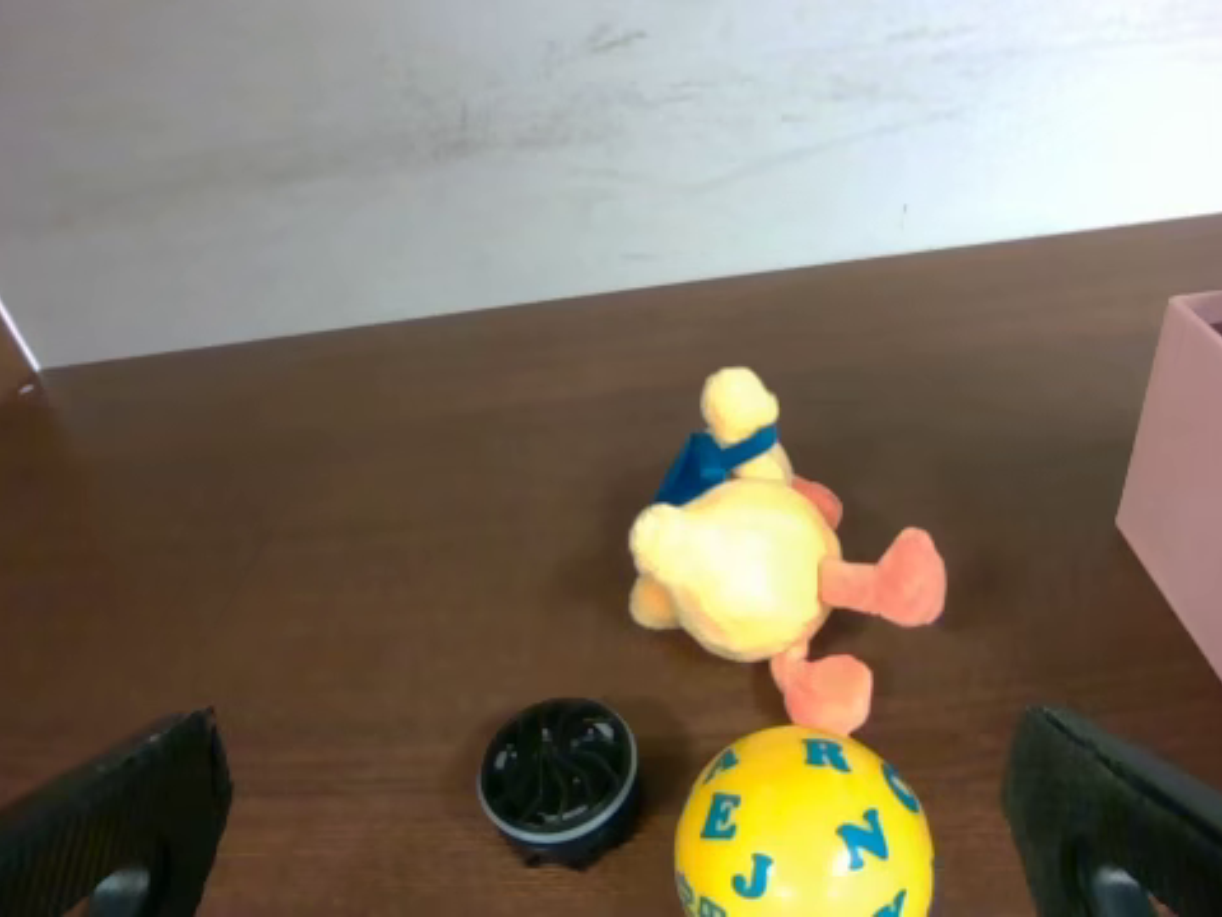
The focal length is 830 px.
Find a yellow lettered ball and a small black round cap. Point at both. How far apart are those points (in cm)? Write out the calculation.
Yellow lettered ball: at (803, 831), depth ≈ 20.6 cm
Small black round cap: at (558, 775), depth ≈ 26.1 cm
Gap in the image plane ≈ 6.6 cm
Depth gap = 26.1 - 20.6 = 5.5 cm
Distance = sqrt(gap in the image plane^2 + depth gap^2) = sqrt(6.6^2 + 5.5^2) = 8.6 cm
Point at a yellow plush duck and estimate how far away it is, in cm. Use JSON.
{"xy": [747, 576], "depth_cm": 28.5}
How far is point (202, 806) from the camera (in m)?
0.091
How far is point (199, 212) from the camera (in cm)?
60.8
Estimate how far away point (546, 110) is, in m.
0.556
